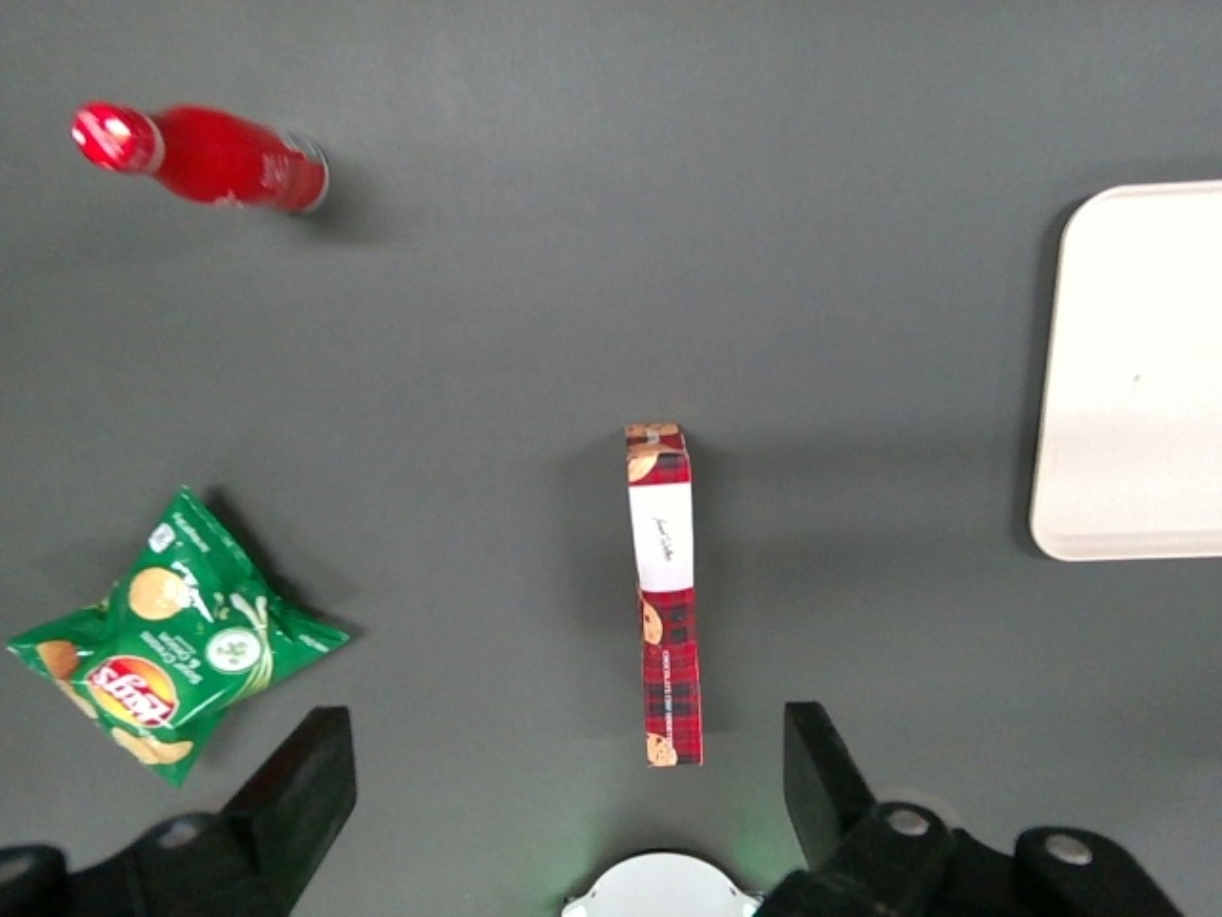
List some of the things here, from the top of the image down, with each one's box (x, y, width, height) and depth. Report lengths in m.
- red bottle: [73, 103, 255, 109], 0.381 m
- white tray: [1031, 181, 191, 379], 0.537 m
- red plaid cookie box: [626, 424, 77, 342], 0.467 m
- green chip bag: [8, 487, 340, 298], 0.541 m

